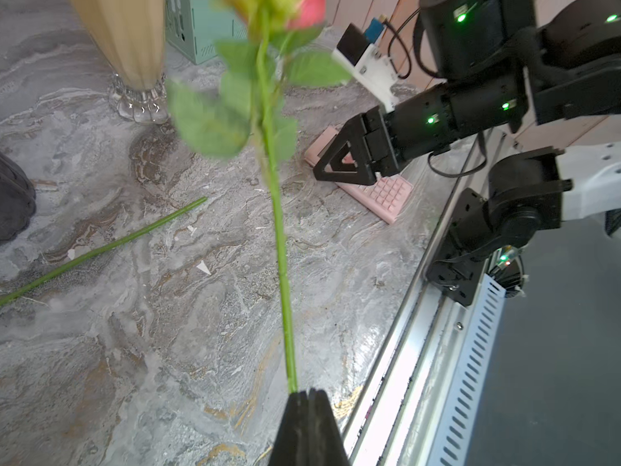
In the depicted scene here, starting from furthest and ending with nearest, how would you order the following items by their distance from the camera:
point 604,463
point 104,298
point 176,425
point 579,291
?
1. point 579,291
2. point 604,463
3. point 104,298
4. point 176,425

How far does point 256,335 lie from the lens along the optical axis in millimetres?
300

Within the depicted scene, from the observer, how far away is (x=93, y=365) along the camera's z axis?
0.829ft

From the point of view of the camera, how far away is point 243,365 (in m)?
0.285

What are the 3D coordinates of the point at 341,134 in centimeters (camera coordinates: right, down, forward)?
(3.3, -9.9, 30.5)

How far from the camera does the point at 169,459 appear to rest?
0.238 meters

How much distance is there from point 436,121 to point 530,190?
0.135 meters

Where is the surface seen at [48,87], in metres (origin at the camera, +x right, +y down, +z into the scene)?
(-0.338, -0.176, 0.362)

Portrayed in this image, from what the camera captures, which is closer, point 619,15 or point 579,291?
point 619,15

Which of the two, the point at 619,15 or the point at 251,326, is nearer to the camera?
the point at 619,15

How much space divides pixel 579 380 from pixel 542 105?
1.208 feet

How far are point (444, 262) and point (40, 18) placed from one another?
65.6 centimetres

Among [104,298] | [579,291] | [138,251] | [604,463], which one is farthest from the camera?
[579,291]

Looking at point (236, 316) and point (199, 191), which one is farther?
point (199, 191)

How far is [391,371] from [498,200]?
0.732 feet

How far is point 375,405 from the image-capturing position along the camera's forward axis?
0.987 feet

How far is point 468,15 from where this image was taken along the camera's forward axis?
20.7 centimetres

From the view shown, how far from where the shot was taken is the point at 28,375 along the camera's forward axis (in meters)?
0.238

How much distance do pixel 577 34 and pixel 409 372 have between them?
12.53 inches

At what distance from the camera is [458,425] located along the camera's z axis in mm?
311

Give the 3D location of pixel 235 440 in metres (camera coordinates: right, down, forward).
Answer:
(-0.070, 0.182, 0.256)

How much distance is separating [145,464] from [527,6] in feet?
1.479

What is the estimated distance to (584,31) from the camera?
0.666 feet
